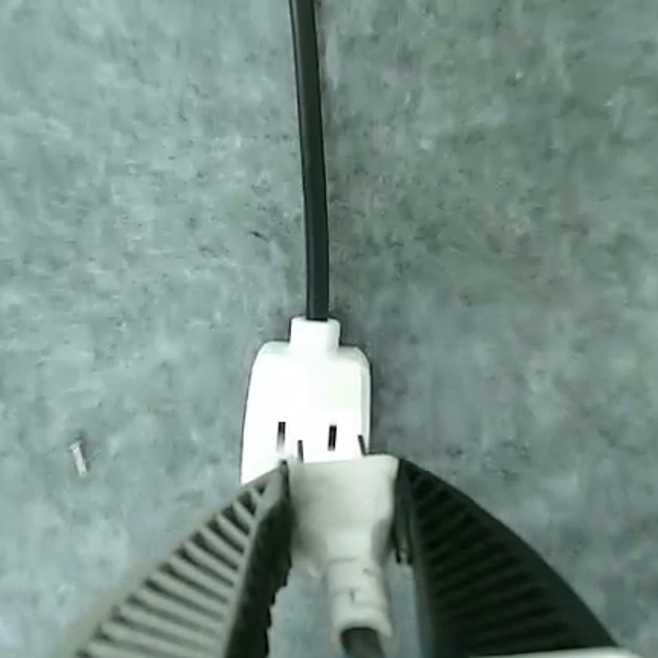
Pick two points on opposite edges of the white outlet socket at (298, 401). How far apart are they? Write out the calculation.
Real size: about 2.9 cm
Endpoints: (247, 399), (369, 405)
Size in pixels = sqrt((369 - 247)^2 + (405 - 399)^2) = 122 px
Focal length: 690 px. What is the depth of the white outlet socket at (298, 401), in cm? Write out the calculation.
Distance = focal length * real size / size in pixels = 690 * 2.9 / 122 = 16.4 cm
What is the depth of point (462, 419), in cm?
18.5
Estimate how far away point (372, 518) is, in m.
0.122
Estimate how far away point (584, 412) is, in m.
0.187
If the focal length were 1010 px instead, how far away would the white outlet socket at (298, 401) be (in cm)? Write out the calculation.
Distance = focal length * real size / size in pixels = 1010 * 2.9 / 122 = 24.0 cm
